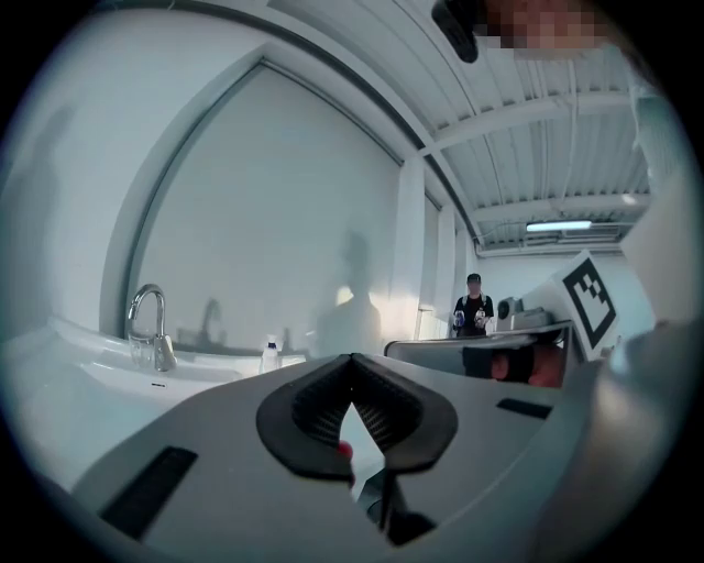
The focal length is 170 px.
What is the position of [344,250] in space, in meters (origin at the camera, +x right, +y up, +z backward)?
(-0.022, 0.158, -0.980)

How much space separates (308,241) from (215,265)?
1.451 ft

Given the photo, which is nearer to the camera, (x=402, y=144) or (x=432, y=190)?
(x=402, y=144)

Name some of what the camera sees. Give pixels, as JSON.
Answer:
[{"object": "person", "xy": [474, 307]}]

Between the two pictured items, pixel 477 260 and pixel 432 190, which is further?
pixel 477 260

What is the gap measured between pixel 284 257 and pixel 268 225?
0.162 metres

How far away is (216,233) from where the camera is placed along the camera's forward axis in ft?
1.790

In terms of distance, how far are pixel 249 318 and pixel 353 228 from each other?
775 mm

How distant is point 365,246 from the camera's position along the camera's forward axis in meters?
1.100

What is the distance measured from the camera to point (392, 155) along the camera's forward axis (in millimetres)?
1356

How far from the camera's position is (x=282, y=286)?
73.1 centimetres

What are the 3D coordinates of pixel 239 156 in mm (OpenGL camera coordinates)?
(-498, 548, -577)

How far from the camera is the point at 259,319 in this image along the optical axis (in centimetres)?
65.6

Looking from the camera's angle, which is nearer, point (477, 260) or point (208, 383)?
point (208, 383)

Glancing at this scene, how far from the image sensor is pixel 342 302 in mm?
962

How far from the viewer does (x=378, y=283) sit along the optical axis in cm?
118.4

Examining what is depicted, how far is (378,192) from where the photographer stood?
122.1 cm

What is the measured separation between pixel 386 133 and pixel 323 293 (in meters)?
1.459
